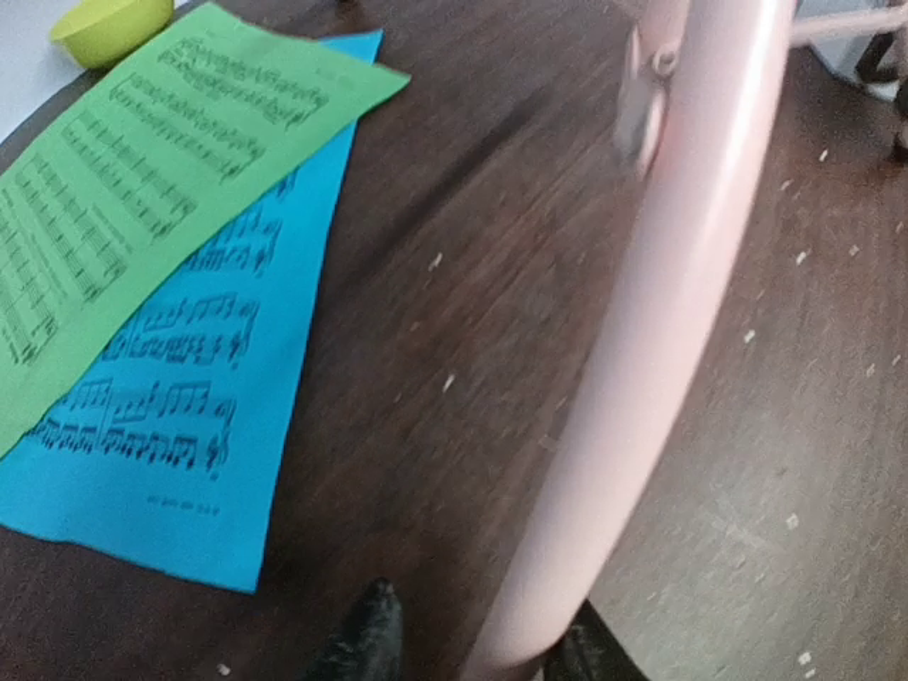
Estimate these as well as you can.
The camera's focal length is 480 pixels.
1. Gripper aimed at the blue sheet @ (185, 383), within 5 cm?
no
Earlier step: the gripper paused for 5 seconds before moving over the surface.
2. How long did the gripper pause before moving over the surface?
The gripper paused for 5 seconds.
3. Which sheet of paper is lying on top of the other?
The green sheet is lying on top of the blue sheet.
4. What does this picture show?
Two colored sheets of printed music lie on a dark wooden surface, with a curved pale pink tube in the foreground and part of a yellow-green object at the top left.
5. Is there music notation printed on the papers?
Yes, music notation is printed on the papers.
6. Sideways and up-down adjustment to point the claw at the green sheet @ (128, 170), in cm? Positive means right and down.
[-18.5, -9.5]
